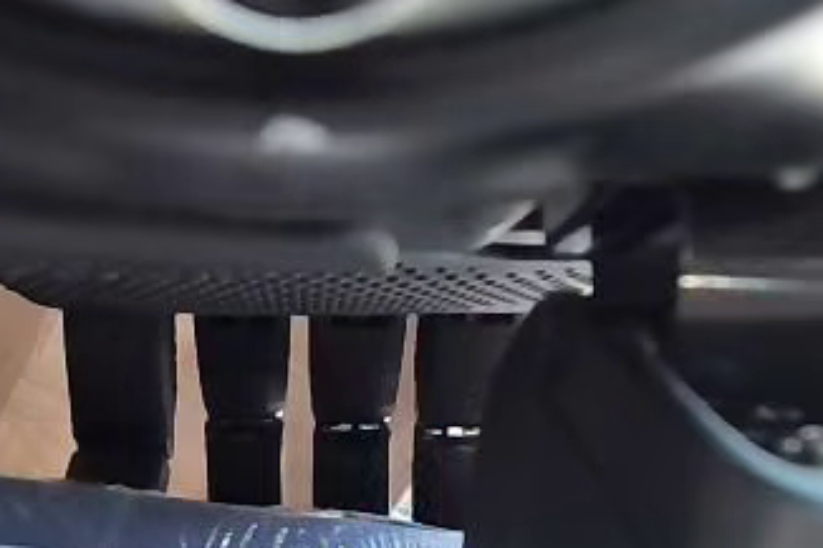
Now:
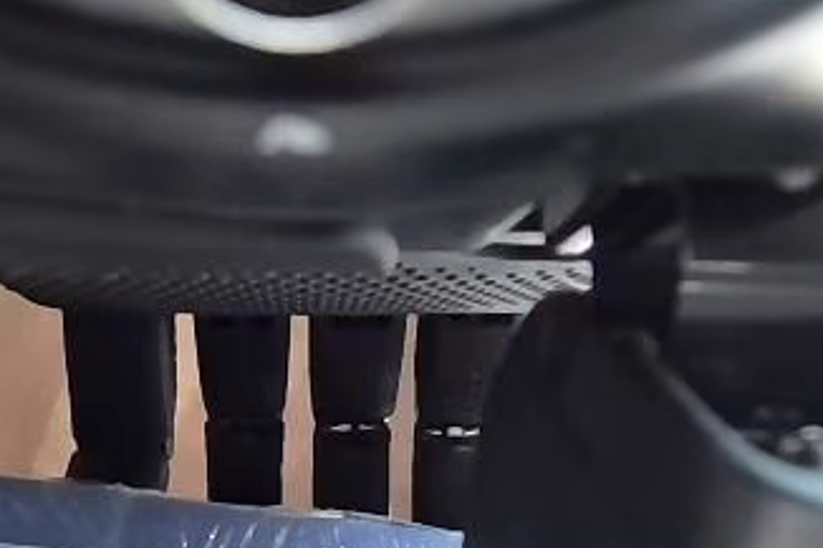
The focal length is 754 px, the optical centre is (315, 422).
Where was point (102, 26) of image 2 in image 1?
on the gripper
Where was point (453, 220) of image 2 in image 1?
on the gripper
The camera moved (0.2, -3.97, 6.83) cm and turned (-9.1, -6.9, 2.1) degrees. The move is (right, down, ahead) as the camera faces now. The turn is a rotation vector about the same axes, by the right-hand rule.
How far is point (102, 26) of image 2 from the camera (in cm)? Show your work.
In image 1: it moves with the camera, so can't triangulate
Depth by eye ≈ 4.6 cm
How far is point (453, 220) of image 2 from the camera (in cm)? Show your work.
In image 1: it moves with the camera, so can't triangulate
Depth by eye ≈ 6.1 cm
